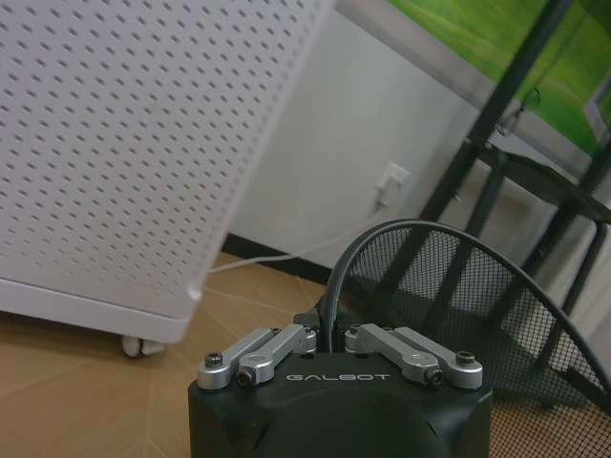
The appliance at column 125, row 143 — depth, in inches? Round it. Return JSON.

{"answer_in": 16}

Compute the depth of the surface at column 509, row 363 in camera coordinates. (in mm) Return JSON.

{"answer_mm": 1086}

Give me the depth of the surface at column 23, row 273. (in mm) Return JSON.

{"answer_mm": 413}

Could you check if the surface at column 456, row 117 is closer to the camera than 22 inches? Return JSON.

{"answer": false}

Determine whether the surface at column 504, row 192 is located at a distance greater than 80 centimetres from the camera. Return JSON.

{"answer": true}

